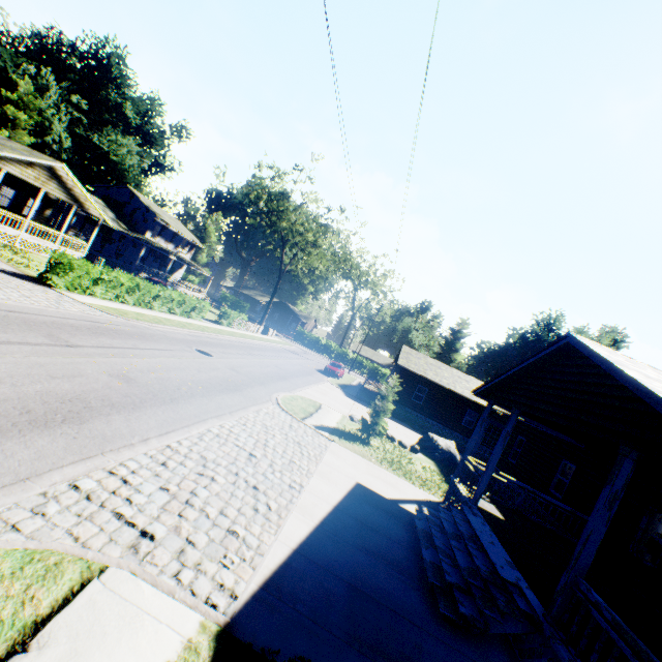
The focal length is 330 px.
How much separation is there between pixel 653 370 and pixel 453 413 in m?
24.6

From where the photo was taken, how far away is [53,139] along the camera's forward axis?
4722cm

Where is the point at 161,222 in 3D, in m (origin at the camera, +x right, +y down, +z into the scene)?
(-22.64, -14.47, 44.31)

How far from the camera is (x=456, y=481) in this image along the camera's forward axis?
41.6ft

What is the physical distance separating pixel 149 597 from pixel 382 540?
5701 millimetres

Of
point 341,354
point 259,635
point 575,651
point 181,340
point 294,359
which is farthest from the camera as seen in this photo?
point 341,354

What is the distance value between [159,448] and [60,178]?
26711 mm

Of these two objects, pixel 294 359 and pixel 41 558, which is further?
pixel 294 359

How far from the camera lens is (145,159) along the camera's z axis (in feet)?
175

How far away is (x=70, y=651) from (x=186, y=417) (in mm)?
6681

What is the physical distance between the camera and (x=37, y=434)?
6043 millimetres

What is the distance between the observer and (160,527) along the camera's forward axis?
527 cm

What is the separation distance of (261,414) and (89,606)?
30.7ft

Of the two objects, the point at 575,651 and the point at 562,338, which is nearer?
the point at 575,651

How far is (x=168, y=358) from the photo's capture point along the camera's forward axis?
1453 centimetres

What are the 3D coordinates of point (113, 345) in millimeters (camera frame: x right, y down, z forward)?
(-8367, 576, 12719)

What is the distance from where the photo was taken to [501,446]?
10.8m

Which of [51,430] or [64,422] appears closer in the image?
[51,430]

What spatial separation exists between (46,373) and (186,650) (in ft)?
25.0

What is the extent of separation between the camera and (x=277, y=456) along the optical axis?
9914 millimetres

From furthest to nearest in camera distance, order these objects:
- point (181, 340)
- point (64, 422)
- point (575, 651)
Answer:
point (181, 340), point (64, 422), point (575, 651)

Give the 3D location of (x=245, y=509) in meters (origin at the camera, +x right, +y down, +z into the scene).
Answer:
(-1.75, 3.65, 6.77)

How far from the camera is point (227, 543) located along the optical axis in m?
5.64
